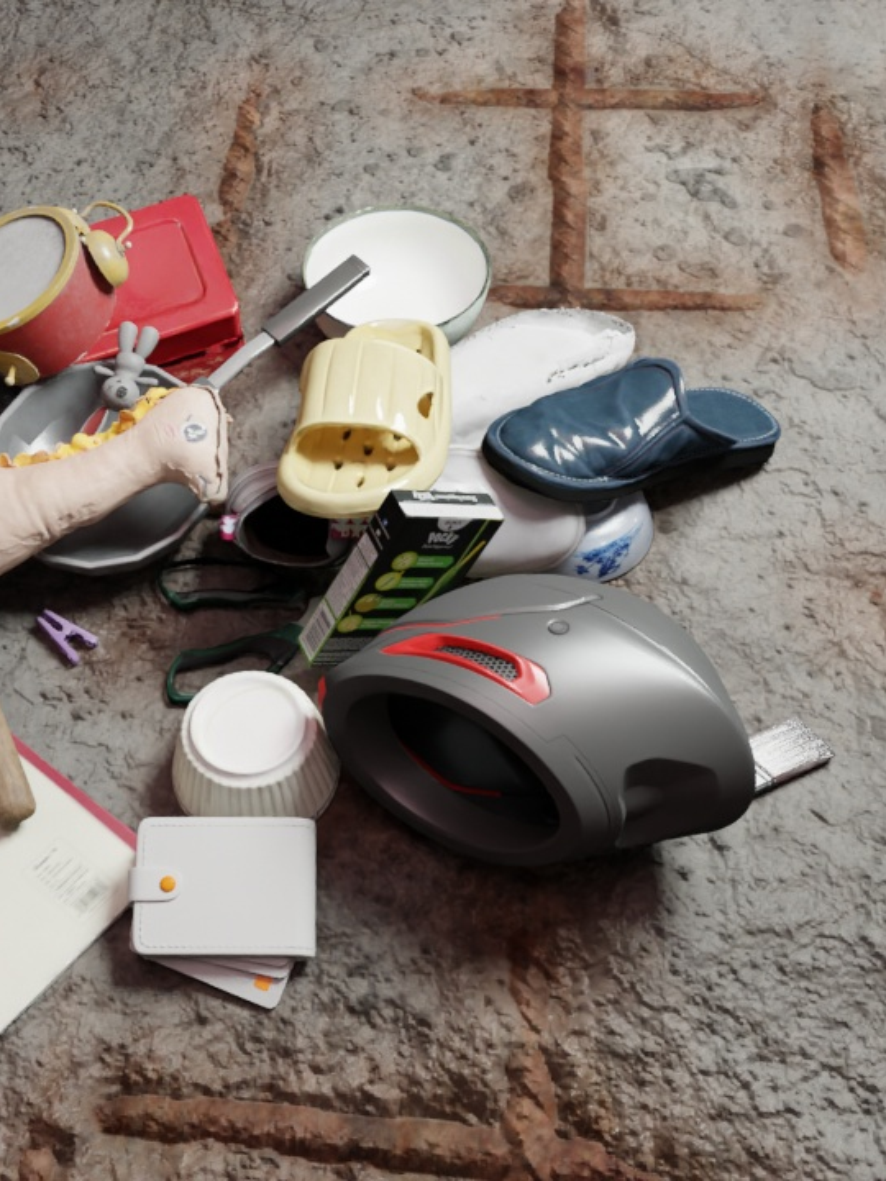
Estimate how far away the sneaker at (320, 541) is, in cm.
105.6
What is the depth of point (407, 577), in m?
0.996
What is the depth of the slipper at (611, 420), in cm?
109.1
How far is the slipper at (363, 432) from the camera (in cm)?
105.0
